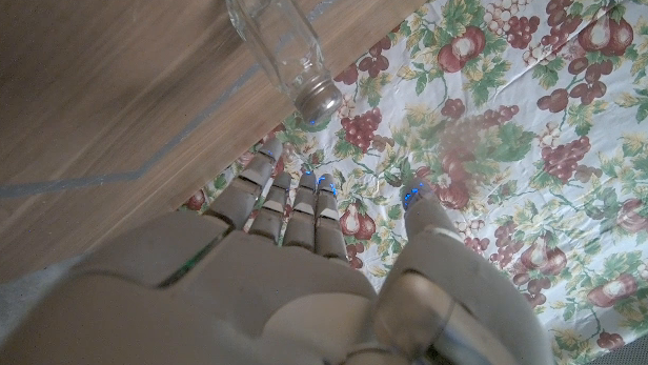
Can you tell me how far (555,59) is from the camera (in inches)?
17.67

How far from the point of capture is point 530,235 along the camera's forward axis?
1.634 ft

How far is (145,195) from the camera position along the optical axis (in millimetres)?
380

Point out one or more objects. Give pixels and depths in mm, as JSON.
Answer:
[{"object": "salt shaker", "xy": [281, 45], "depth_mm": 162}]

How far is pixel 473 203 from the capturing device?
50.6cm

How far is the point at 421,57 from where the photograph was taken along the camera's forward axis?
19.15 inches

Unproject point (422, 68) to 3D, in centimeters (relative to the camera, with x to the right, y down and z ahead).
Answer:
(20.6, -21.8, 48.9)

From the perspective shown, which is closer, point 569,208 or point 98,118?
point 98,118

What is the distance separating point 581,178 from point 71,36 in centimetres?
74.7

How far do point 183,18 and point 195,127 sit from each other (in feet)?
0.507

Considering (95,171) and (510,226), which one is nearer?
(95,171)

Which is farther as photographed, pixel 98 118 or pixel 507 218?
pixel 507 218

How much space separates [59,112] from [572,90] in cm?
73.4

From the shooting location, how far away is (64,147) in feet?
0.625

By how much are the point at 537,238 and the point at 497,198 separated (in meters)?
0.124

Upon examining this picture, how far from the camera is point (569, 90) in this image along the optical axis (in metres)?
0.451

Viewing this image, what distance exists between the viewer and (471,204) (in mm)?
507

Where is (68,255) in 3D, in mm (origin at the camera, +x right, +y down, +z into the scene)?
(-403, 107, 387)
